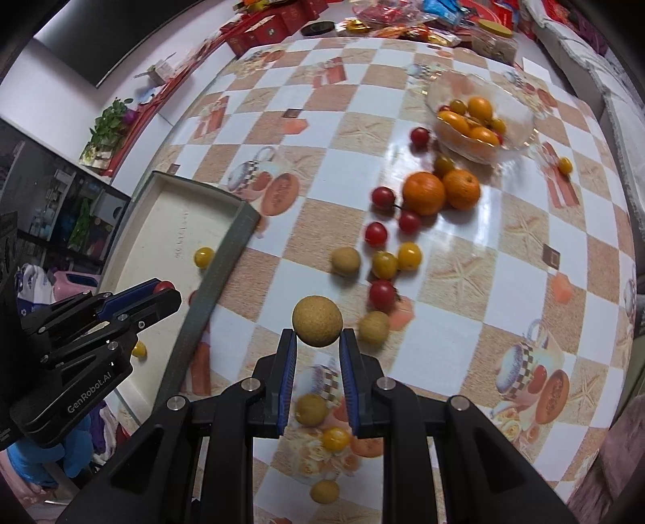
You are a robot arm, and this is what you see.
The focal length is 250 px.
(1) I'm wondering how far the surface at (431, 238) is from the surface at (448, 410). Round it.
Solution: 0.17 m
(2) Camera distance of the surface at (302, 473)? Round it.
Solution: 0.18 m
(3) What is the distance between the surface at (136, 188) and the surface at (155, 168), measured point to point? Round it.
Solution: 1.29 m
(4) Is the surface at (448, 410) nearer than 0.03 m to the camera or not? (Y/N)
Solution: N
